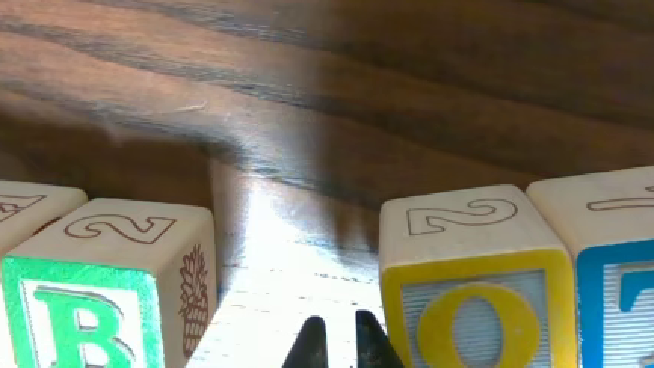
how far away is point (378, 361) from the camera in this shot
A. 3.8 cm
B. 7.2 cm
B
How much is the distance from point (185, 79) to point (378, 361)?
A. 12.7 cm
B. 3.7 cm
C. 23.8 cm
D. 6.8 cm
D
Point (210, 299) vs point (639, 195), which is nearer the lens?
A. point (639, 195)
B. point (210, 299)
A
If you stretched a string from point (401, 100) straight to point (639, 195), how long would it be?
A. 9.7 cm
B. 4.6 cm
B
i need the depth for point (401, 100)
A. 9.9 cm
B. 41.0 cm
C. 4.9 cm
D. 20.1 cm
A
